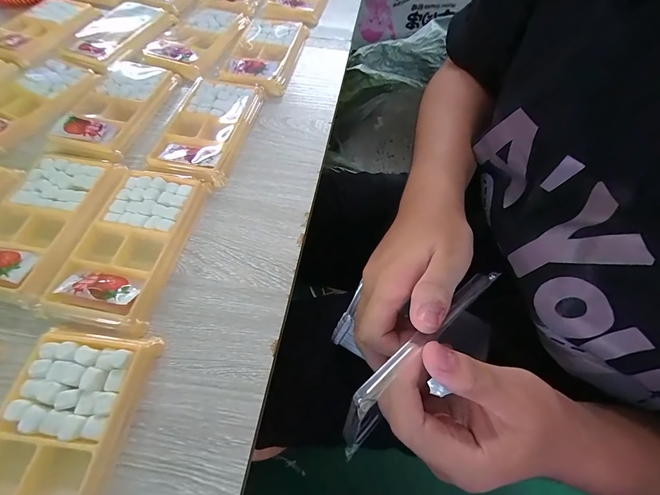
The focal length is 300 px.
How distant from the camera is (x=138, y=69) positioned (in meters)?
0.341

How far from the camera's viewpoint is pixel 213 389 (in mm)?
195

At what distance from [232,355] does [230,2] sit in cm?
48.1

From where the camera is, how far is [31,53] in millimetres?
372

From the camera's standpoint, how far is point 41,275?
0.224 m

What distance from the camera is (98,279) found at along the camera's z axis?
221 mm

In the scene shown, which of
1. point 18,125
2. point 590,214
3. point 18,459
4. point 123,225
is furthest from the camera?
point 18,125

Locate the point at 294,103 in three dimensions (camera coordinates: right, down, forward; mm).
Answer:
(-39, -157, 329)

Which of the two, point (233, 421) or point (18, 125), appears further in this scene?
point (18, 125)

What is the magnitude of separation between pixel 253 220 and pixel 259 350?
10.8 centimetres

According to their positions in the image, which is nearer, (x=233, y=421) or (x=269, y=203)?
(x=233, y=421)

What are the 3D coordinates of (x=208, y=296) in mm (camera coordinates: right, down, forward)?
(-91, 37, 225)

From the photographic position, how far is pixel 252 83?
0.331 meters

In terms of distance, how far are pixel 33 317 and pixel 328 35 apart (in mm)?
437

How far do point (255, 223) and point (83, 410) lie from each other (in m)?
0.163

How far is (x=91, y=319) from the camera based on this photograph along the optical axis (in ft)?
0.681

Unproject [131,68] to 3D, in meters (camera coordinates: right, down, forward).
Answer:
(-0.228, -0.206, 0.345)

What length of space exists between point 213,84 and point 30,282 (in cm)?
24.8

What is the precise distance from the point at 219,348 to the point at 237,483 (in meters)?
0.078

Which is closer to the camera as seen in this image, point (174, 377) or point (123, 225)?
point (174, 377)

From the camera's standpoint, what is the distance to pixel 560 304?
210 millimetres

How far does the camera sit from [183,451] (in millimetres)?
178

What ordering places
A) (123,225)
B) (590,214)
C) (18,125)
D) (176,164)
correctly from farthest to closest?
(18,125)
(176,164)
(123,225)
(590,214)
